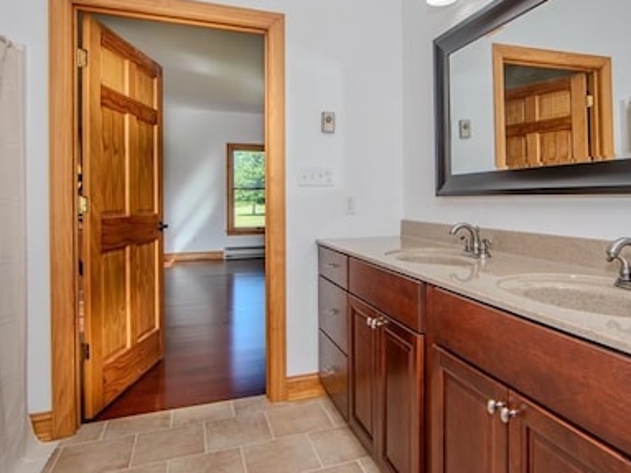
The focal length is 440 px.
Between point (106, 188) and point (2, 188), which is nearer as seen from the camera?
point (2, 188)

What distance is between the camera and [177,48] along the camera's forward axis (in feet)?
14.9

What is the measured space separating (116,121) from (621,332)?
261 cm

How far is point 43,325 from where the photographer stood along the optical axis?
224 cm

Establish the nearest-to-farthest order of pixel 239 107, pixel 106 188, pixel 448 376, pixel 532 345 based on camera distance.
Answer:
pixel 532 345 → pixel 448 376 → pixel 106 188 → pixel 239 107

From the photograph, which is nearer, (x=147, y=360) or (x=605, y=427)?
(x=605, y=427)

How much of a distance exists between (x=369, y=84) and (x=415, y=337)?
5.55 feet

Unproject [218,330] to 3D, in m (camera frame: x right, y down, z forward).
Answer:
(-0.76, 0.76, 3.81)

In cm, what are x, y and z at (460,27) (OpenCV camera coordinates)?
(67, -97, 192)

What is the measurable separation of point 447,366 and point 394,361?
0.33 meters

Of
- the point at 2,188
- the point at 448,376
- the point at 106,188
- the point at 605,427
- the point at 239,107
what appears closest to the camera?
the point at 605,427

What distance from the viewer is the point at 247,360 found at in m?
3.11

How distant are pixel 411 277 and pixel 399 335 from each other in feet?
0.69

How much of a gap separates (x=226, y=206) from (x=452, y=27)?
21.0 ft

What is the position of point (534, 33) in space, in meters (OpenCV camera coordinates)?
(0.81, -0.75, 1.50)

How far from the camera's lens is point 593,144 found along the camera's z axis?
1287mm

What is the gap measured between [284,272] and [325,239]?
0.29 meters

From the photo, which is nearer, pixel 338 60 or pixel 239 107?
pixel 338 60

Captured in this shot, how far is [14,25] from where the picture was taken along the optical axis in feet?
7.00

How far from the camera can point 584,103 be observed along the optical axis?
1330 millimetres

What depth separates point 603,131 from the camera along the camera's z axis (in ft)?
4.11

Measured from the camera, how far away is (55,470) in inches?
78.0

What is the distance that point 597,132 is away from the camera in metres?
1.28
